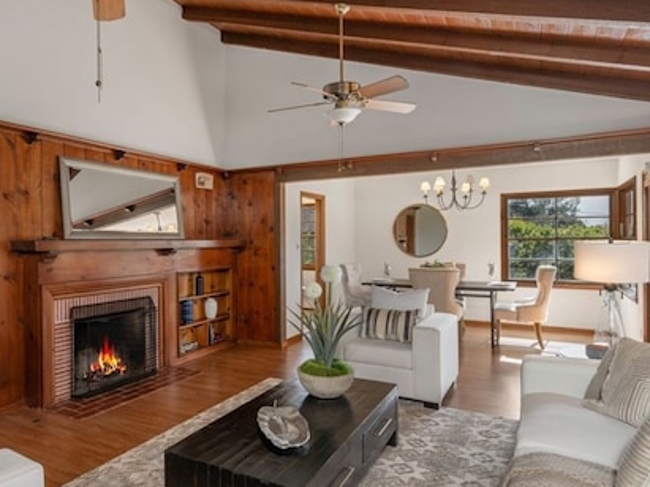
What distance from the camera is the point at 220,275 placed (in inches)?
235

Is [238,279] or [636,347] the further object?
[238,279]

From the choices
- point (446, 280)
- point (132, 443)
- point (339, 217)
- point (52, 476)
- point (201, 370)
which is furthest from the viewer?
point (339, 217)

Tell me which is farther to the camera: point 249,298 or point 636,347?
point 249,298

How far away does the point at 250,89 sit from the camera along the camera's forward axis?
5810 millimetres

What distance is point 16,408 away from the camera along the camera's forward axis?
136 inches

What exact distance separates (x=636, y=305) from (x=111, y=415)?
17.5 ft

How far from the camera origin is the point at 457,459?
9.75 ft

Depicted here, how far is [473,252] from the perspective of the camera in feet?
25.1

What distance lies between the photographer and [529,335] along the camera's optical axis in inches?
267

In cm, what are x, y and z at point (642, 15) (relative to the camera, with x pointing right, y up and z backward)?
(180, 132, -295)

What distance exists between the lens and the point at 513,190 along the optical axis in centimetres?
739

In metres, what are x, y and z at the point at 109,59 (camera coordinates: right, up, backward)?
(-2.11, 1.81, -4.26)

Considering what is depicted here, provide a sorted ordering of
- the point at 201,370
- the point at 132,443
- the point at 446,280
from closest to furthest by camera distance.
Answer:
1. the point at 132,443
2. the point at 201,370
3. the point at 446,280

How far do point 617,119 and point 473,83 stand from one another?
125cm

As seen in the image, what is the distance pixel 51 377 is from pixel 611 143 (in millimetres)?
5189

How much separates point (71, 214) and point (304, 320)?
251cm

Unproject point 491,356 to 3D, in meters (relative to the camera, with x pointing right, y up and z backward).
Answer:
(1.83, -1.27, -5.60)

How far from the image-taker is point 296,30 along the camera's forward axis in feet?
14.6

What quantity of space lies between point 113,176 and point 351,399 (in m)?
3.08

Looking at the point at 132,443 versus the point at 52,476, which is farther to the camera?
the point at 132,443

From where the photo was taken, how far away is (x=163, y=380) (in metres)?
4.33

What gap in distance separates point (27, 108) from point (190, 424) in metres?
2.87
